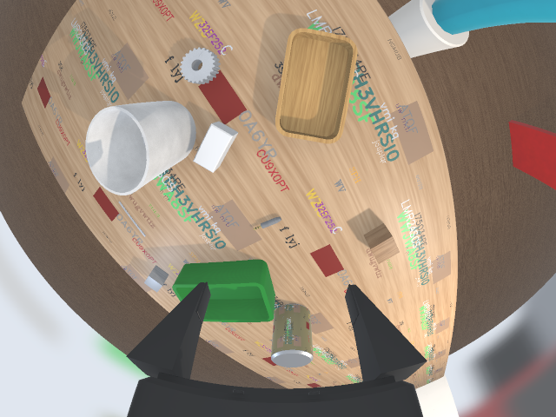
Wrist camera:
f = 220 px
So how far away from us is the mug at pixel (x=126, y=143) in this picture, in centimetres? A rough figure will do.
approximately 23 centimeters
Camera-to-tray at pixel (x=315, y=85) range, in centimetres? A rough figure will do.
approximately 23 centimeters
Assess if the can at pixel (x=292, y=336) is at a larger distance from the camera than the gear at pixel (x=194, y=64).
yep
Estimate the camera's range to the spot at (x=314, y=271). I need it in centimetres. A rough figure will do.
approximately 36 centimeters
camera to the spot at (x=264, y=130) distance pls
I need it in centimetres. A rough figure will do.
approximately 26 centimeters
